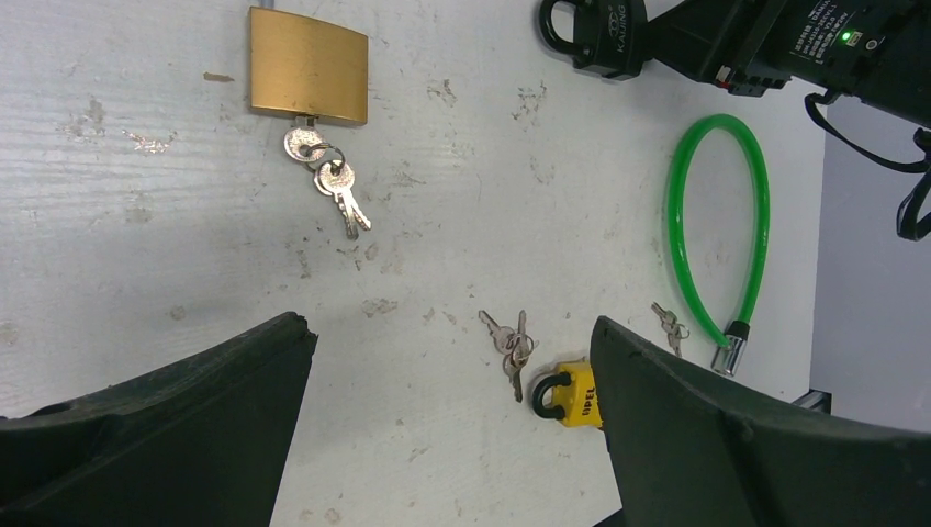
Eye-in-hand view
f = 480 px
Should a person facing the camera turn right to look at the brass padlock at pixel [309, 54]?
yes
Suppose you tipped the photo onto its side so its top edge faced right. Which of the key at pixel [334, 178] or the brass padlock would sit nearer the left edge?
the key
